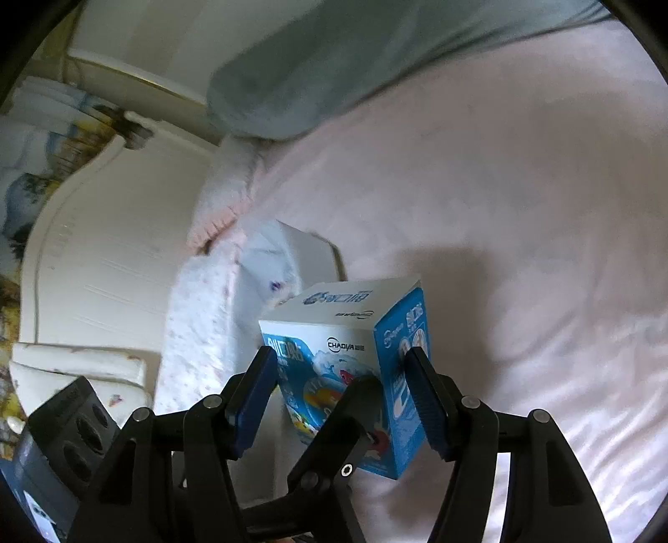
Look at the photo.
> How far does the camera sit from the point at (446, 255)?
Maybe 22.9 centimeters.
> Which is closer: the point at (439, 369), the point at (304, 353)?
Going with the point at (304, 353).
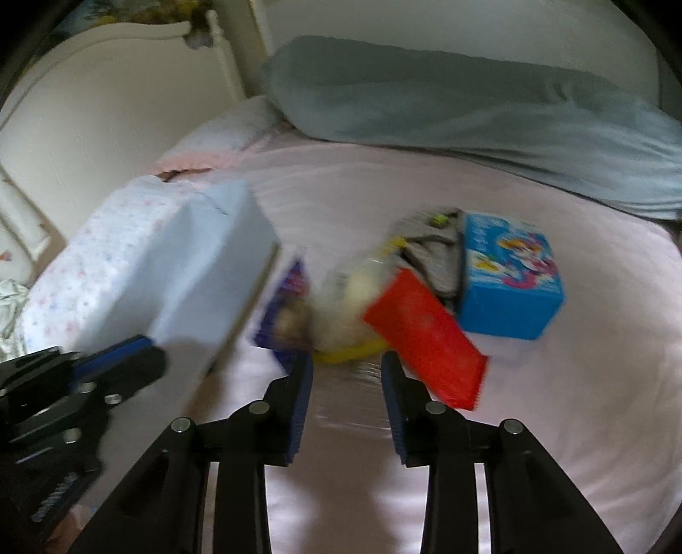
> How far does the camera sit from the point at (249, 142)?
Maybe 64.3 centimeters.
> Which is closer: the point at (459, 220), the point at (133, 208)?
Going with the point at (459, 220).
